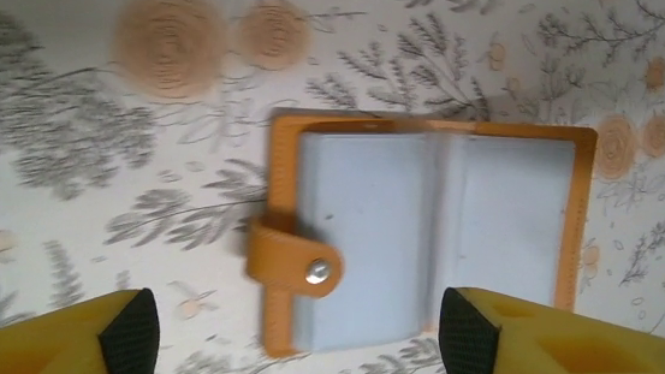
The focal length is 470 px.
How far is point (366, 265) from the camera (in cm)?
20.4
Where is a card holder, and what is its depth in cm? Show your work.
Position in the image: (408, 209)
Edge pixels: (416, 334), (423, 121)
Size in the image = √((423 - 416)² + (334 - 121)²) = 213 px
Real size ≈ 10.0 cm
Distance from the camera = focal length · real size / size in the image = 470 · 10.0 / 213 = 22.1 cm
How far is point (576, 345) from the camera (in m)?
0.069
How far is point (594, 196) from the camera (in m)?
0.274
